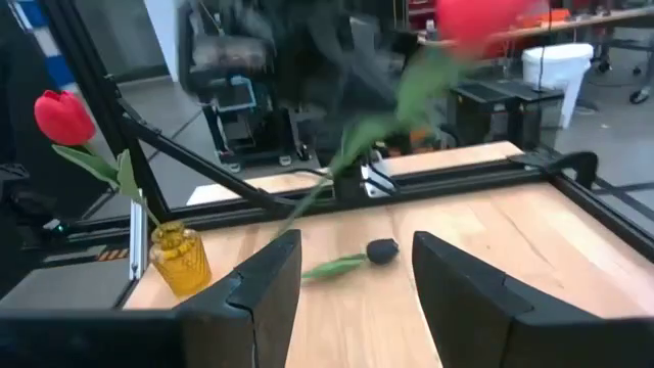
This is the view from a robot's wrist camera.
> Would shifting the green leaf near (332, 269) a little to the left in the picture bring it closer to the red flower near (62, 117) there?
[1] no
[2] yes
[2]
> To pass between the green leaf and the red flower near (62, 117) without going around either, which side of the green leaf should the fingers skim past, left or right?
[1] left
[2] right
[1]
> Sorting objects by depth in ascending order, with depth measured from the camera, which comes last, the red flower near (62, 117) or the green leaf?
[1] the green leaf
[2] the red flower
[1]
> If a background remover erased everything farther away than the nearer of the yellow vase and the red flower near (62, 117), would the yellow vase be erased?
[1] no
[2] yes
[2]
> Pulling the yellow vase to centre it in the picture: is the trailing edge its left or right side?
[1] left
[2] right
[1]
